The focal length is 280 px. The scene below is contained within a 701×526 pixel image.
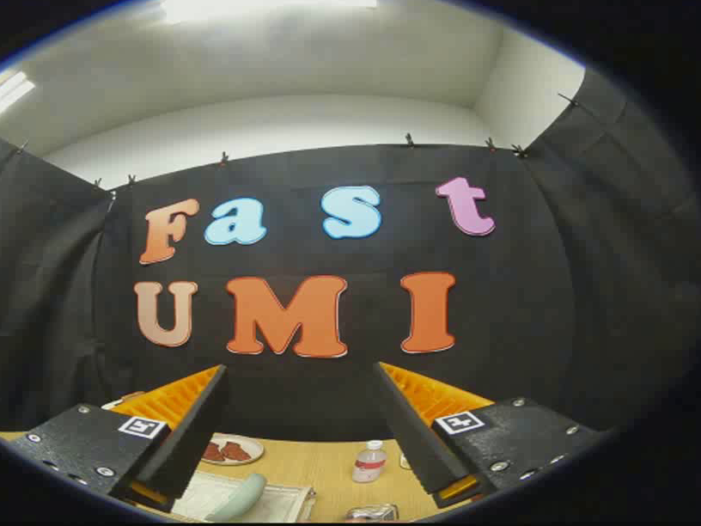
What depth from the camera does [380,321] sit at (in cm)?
73.1

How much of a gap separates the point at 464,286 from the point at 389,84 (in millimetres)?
1528

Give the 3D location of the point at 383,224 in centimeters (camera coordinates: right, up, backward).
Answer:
(9.9, 12.7, -81.2)

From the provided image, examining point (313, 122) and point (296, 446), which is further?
point (313, 122)

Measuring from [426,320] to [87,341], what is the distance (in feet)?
3.892

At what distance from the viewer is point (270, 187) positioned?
2.790 ft

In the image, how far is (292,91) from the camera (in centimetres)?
142.8

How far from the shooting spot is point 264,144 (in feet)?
4.187

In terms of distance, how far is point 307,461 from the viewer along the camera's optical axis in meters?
0.562

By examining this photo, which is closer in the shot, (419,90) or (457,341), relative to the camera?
(457,341)

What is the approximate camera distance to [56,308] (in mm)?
592

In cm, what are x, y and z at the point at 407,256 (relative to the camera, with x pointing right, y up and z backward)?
(16.3, 2.1, -78.6)

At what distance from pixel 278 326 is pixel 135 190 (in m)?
0.901

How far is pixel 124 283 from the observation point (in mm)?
796

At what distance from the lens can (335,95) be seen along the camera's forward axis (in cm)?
145.0

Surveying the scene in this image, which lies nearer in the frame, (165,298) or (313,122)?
(165,298)

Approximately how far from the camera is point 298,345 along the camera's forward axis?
0.710m

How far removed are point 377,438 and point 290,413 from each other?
0.258 meters

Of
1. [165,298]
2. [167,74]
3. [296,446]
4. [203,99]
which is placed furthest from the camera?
[203,99]

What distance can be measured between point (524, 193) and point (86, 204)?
172.1 centimetres

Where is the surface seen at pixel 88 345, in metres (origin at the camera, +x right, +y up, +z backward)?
(-0.955, -0.357, -0.666)

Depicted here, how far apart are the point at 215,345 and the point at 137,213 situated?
0.687 m

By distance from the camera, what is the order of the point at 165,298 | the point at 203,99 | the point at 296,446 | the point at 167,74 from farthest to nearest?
1. the point at 203,99
2. the point at 167,74
3. the point at 165,298
4. the point at 296,446
